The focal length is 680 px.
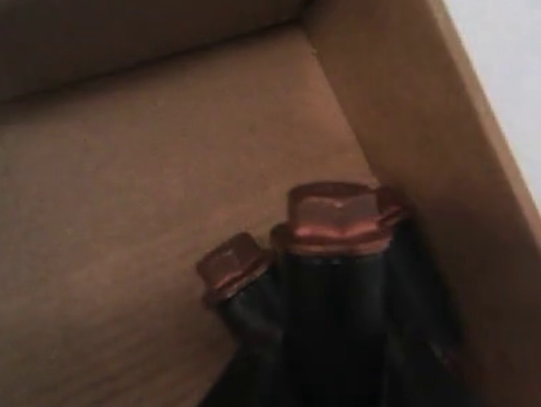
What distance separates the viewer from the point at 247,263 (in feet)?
0.501

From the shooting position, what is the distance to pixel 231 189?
0.171 metres

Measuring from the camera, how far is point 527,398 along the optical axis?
0.525 feet

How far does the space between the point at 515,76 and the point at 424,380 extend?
143 mm

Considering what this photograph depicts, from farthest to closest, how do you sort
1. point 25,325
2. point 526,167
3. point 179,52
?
point 526,167 → point 179,52 → point 25,325

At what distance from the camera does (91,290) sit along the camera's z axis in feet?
0.515

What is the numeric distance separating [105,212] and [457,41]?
88 mm

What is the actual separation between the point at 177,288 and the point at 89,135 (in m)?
0.041

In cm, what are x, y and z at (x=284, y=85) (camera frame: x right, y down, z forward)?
(0.4, -3.1, 18.0)

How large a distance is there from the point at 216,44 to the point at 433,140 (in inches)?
2.44

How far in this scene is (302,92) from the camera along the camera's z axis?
18.1 cm

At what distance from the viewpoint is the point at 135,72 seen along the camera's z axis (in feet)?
0.549

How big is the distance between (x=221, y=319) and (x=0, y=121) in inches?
2.59

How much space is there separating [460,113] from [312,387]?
0.070 meters

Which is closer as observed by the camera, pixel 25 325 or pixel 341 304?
pixel 341 304

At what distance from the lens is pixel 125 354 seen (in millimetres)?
157

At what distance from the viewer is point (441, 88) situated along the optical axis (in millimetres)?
146

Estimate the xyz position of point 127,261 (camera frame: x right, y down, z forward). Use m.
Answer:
(-0.033, 0.013, 0.160)

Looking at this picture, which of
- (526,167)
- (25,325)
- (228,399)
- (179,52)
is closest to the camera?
(228,399)

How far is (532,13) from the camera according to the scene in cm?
21.4

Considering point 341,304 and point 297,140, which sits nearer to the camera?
point 341,304

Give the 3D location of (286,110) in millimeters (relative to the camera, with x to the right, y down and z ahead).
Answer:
(4, -25, 179)
